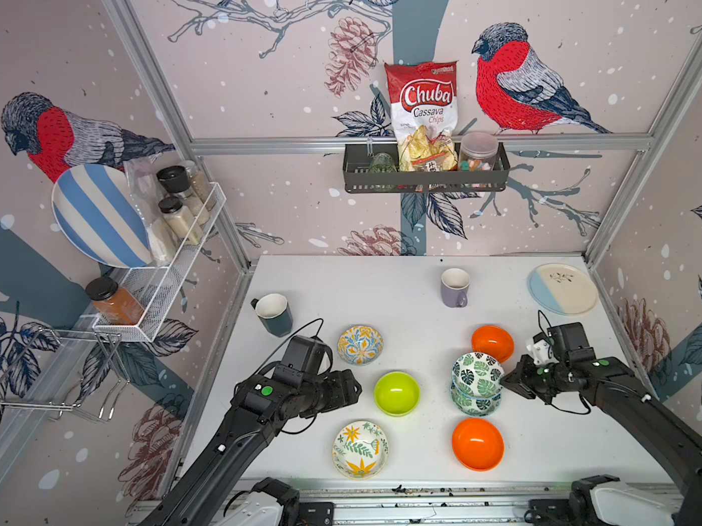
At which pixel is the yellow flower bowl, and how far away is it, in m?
(361, 450), 0.829 m
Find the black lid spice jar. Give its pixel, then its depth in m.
(193, 188), 0.847 m
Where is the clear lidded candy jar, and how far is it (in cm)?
(479, 149), 83.0 cm
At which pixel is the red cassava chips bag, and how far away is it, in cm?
(423, 96), 80.5 cm
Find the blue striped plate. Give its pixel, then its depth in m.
(97, 208), 0.675 m
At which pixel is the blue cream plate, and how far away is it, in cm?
(563, 289), 116.2 cm
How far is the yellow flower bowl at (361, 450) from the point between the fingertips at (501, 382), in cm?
35.5
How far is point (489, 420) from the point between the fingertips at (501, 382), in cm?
10.1
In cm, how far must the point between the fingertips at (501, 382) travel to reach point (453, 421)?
15.3
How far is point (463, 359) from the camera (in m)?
0.881
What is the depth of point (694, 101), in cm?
84.5
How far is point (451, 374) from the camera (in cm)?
85.4
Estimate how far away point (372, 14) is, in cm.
76.0
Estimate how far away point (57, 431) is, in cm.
61.9
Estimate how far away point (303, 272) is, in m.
1.204
